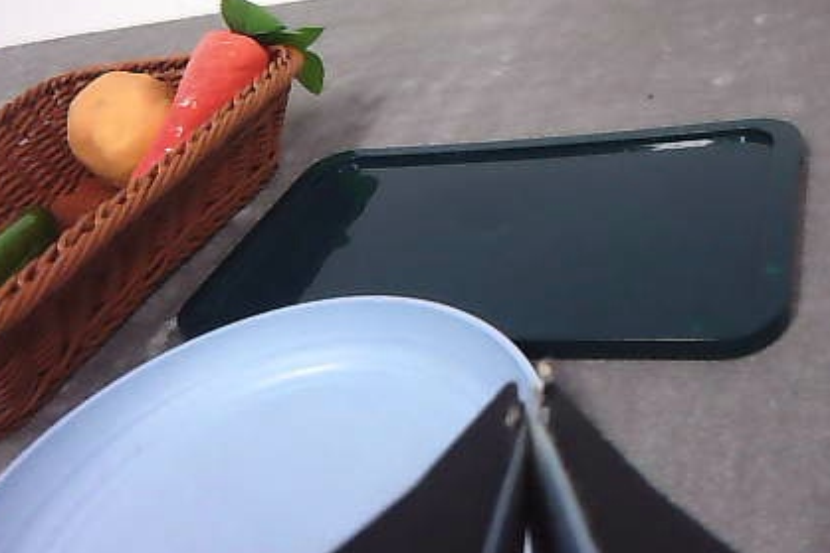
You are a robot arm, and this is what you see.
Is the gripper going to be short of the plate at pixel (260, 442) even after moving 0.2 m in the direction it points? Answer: No.
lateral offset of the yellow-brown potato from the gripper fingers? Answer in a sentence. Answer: Lining my fingers up with the yellow-brown potato takes a sideways move of 0.221 m left.
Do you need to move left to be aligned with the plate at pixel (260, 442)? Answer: Yes.
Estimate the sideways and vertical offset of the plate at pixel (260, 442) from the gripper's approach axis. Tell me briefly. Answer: Shift 0.095 m left and 0.110 m down.
